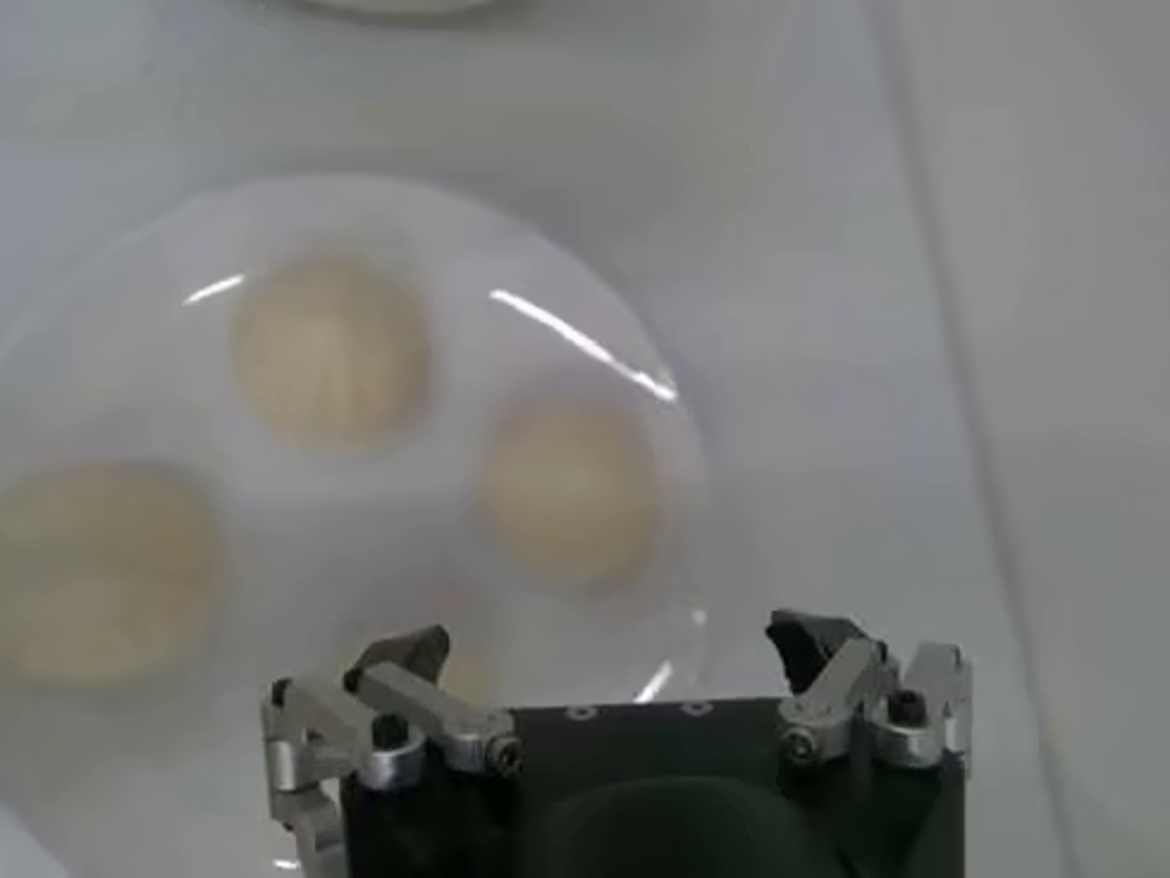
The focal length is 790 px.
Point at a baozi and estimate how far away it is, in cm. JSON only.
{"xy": [569, 487], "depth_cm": 37.7}
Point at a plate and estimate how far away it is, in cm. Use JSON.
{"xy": [65, 337], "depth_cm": 31.0}
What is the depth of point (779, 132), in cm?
48.4
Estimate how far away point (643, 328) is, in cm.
42.2
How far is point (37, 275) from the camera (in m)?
0.32
